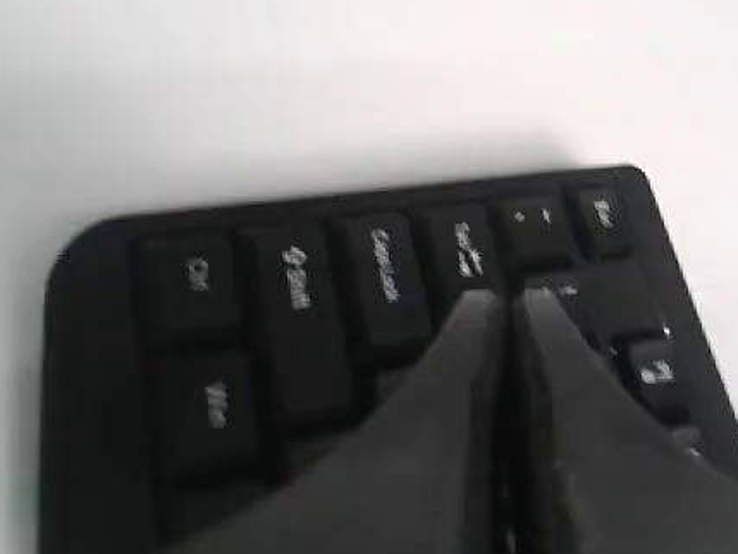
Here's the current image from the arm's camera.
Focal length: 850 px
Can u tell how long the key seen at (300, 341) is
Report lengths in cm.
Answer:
It comes to about 4.0 centimeters.
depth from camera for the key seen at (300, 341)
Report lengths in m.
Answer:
About 0.168 meters.
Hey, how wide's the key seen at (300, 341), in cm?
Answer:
That'd be about 1.6 centimeters.
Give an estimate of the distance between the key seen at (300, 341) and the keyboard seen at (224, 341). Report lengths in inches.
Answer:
I'd say 0.6 inches.
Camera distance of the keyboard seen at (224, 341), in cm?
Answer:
The keyboard seen at (224, 341) sits about 16.5 centimeters away.
